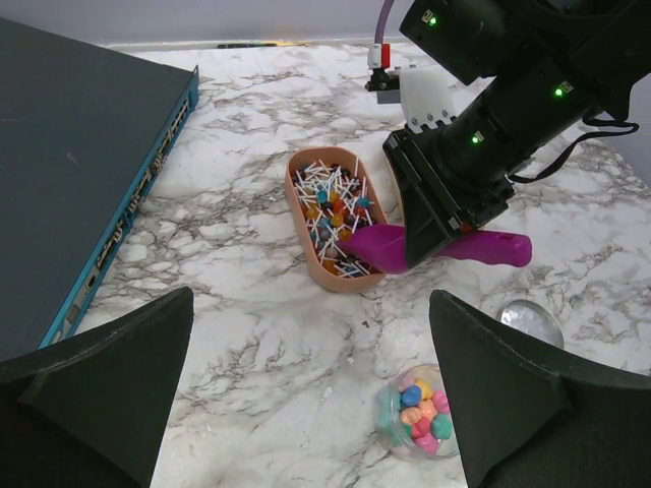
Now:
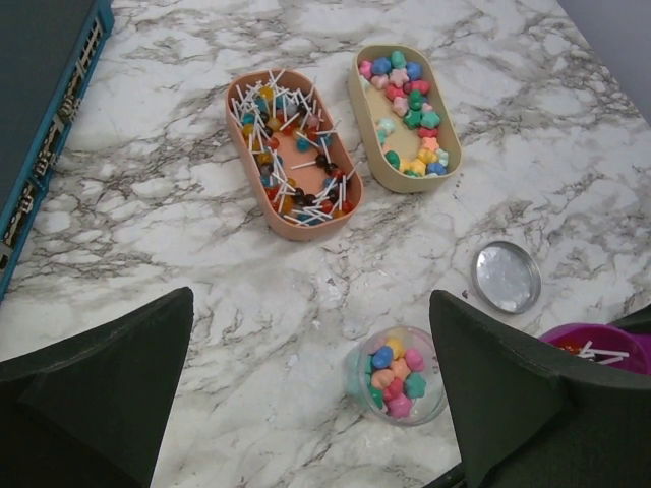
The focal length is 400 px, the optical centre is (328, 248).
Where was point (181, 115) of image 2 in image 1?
[245, 174]
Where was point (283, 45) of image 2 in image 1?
[332, 123]
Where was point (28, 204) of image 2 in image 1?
[119, 235]
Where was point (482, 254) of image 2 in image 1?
[506, 311]
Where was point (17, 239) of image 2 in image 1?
[104, 264]
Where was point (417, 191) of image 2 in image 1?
hidden
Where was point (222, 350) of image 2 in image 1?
[264, 376]
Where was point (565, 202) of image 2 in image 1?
[585, 270]
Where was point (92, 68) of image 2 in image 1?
[177, 134]
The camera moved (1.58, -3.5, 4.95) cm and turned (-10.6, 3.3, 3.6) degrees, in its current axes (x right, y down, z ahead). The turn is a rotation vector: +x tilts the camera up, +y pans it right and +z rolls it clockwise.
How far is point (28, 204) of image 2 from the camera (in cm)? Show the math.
Match in image 1: (119, 235)
Lens distortion: small
Corrected for the turn = (119, 235) rotated by (10.6, -3.3, -3.6) degrees = (81, 173)
Parallax in x = 81 − 28 = 53 px
Pixels from centre = 81 − 328 = -247 px
Depth = (focal length × move right − pixels from centre × move ahead) / parallax = (400 × 1.58 − (-247) × 4.95) / 53 = (632 − (-1222.65)) / 53 = 1854.65 / 53 = 35.0 cm
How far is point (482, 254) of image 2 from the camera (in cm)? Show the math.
Match in image 1: (506, 311)
Lens distortion: small
Corrected for the turn = (506, 311) rotated by (10.6, -3.3, -3.6) degrees = (479, 226)
Parallax in y = 226 − 254 = -28 px
Pixels from centre = 226 − 248 = -22 px
Depth = (focal length × move down − pixels from centre × move ahead) / parallax = (400 × (-3.5) − (-22) × 4.95) / (-28) = (-1400 − (-108.9)) / (-28) = -1291.1 / (-28) = 46.1 cm
